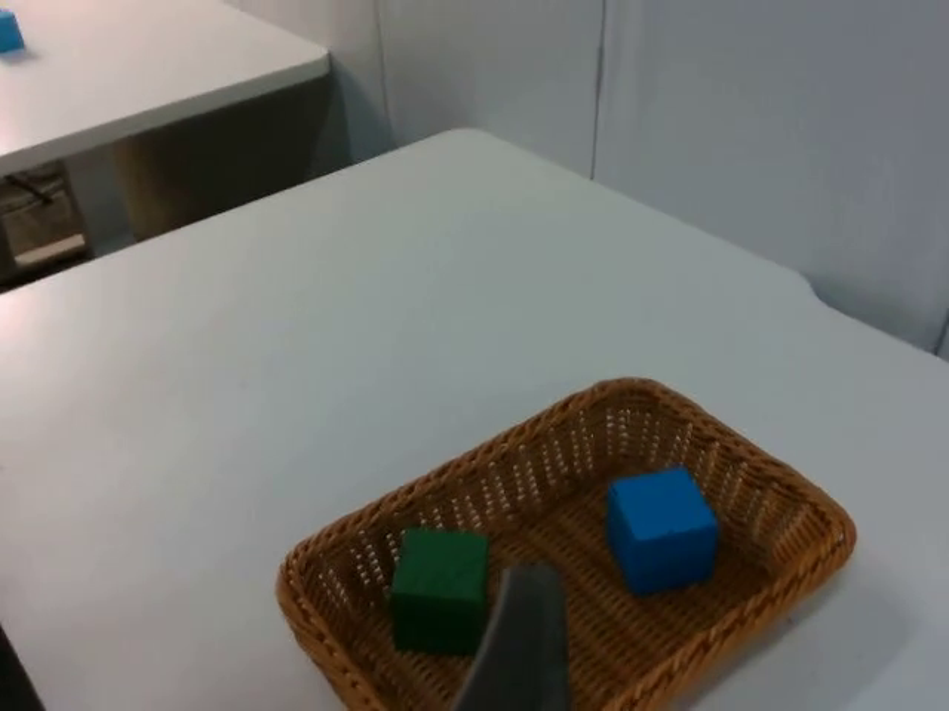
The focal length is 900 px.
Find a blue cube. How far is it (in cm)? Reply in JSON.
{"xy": [660, 522], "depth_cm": 52.2}
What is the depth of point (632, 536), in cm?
51.8
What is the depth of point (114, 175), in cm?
149.4
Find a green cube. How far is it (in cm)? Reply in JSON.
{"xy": [439, 581], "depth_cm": 49.1}
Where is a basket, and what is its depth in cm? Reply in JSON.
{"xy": [528, 489], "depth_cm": 59.3}
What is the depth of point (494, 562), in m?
0.568
